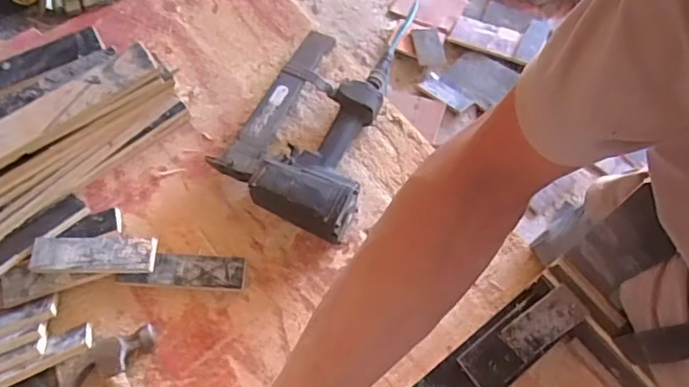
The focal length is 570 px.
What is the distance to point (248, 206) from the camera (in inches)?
34.20

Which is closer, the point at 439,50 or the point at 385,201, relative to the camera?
the point at 385,201

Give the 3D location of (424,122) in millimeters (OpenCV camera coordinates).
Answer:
(240, -213, 1703)

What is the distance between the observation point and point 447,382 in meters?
0.754

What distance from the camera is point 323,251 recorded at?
850 mm

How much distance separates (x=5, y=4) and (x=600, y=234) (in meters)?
1.052

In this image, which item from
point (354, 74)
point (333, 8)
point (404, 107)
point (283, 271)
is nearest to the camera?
point (283, 271)

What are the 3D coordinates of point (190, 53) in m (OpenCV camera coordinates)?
(-0.267, -0.243, 1.000)

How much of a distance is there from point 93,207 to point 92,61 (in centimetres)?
22.2

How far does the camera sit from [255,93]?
3.159 feet

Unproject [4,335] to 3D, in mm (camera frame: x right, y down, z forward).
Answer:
(-443, 186, 756)

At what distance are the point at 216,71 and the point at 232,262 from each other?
35.3 centimetres

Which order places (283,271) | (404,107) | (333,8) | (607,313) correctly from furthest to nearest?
(333,8) → (404,107) → (283,271) → (607,313)

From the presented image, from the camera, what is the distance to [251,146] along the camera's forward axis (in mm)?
874

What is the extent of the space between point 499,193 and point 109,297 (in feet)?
2.125

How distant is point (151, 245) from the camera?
80.3 centimetres

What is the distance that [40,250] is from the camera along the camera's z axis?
78.1 cm

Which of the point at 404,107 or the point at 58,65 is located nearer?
the point at 58,65

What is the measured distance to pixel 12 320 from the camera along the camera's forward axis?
77.1 centimetres

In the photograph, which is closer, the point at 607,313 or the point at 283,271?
the point at 607,313

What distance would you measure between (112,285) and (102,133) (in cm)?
21.8

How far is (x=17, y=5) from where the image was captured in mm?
1045

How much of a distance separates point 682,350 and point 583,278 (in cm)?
18.3
